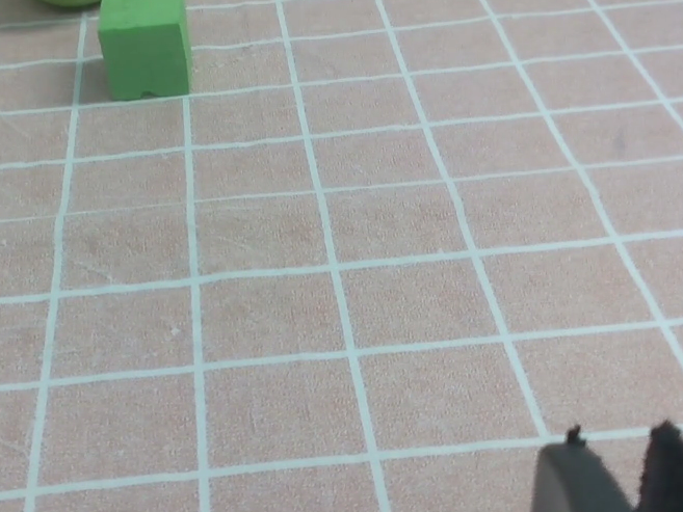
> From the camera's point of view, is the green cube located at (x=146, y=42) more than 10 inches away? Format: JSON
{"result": true}
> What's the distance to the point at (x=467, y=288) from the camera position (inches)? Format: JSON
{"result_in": 12.5}
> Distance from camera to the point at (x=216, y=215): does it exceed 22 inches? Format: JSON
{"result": false}
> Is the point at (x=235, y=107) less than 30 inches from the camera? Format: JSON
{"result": true}
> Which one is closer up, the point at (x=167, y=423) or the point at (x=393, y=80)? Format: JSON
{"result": "point at (x=167, y=423)"}
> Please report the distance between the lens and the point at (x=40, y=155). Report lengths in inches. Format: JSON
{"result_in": 14.8}
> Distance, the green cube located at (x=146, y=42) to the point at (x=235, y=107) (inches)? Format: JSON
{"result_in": 1.8}
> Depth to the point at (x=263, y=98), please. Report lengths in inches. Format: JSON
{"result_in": 16.0}
